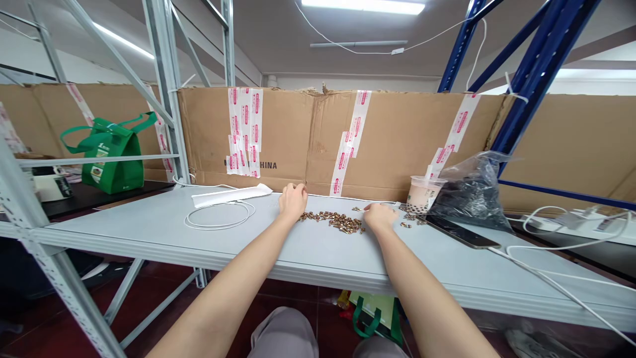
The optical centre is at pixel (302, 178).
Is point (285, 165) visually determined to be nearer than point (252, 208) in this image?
No

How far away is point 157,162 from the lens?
2.234ft

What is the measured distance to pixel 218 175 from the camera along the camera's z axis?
666mm

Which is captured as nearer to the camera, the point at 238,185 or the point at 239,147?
the point at 239,147

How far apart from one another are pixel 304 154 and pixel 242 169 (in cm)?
27.0

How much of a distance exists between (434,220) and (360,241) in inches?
14.25

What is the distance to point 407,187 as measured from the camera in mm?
582

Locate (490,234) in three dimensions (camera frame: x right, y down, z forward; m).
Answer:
(0.494, 0.195, 0.408)

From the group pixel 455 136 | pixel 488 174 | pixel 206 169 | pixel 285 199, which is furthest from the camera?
pixel 206 169

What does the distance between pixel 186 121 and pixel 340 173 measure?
2.124 ft

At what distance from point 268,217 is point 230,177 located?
0.356 m

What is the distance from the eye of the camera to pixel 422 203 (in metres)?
0.501

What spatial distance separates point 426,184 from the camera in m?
0.506

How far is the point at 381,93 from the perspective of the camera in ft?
1.587

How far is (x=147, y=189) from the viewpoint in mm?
615

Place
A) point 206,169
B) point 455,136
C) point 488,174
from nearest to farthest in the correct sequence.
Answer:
point 488,174
point 455,136
point 206,169

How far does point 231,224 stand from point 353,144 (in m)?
0.500

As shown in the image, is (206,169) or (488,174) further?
(206,169)

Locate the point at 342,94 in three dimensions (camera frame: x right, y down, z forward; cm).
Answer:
(12.9, -36.1, 50.5)

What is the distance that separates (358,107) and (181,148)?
694 mm

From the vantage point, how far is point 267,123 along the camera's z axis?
56.4cm

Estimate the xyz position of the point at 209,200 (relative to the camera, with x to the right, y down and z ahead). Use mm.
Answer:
(-301, 94, 502)

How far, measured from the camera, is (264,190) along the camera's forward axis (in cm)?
61.1
